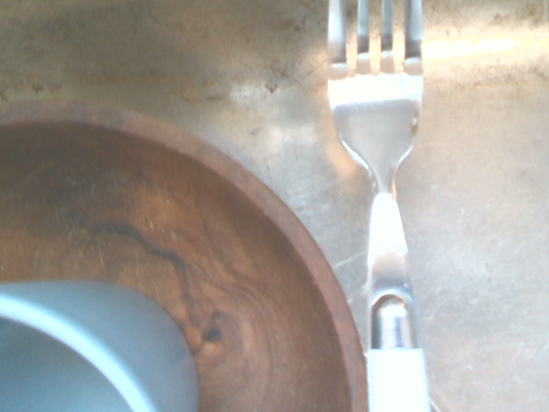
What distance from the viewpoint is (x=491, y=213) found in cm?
20.3

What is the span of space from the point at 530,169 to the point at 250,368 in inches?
4.95

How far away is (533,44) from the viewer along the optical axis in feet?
0.66

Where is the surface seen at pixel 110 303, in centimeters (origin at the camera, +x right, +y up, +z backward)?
(-4.7, -2.8, -15.9)

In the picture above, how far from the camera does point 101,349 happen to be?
0.395 feet

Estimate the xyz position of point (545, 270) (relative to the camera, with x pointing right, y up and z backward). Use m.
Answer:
(0.100, -0.024, -0.202)

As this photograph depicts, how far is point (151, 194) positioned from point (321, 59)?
0.08 meters

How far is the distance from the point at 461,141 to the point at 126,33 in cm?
13.2

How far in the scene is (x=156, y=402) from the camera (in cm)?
12.4

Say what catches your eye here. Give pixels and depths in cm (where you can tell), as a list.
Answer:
- fork [380,142]
- brown wooden bowl [215,286]: 20.2 cm

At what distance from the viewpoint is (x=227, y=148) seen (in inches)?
8.25

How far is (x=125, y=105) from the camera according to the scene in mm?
211

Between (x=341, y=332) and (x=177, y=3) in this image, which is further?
(x=177, y=3)

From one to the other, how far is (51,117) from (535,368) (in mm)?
188

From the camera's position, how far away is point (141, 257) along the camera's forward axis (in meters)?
0.20

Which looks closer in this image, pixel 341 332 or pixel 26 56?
pixel 341 332

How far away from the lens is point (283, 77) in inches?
8.17
